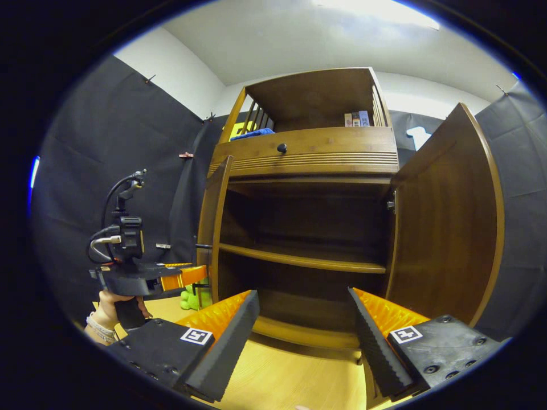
The round knob at (281, 147) and the point at (342, 122): which one is nearer to the camera?
A) the point at (342, 122)
B) the round knob at (281, 147)
-> B) the round knob at (281, 147)
how far between the brown wooden shoe cabinet at (305, 165) and the round knob at (281, 147)
A) 1.7 in
B) 3.5 in
-> B) 3.5 in
depth from camera for the brown wooden shoe cabinet at (305, 165)
A) 26.2 in
B) 17.2 in
-> B) 17.2 in
